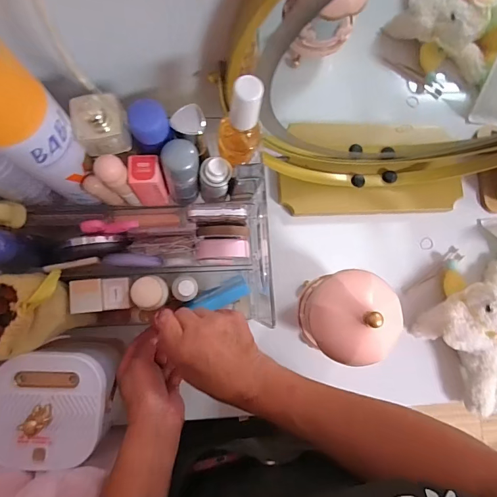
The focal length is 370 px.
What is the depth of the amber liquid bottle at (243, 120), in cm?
34.0
